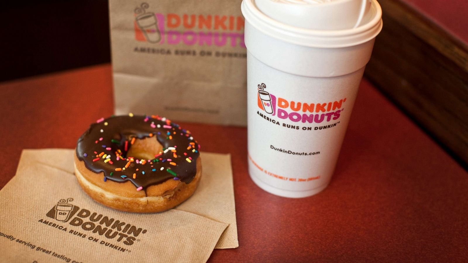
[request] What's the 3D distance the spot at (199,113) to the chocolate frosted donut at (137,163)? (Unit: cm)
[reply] 11.7 cm.
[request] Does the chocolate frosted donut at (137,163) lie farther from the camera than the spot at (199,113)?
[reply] Nope.
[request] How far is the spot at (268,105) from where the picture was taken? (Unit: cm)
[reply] 44.1 cm.
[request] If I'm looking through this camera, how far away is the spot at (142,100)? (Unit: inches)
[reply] 21.5 in.
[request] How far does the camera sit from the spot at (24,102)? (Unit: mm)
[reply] 558 mm.
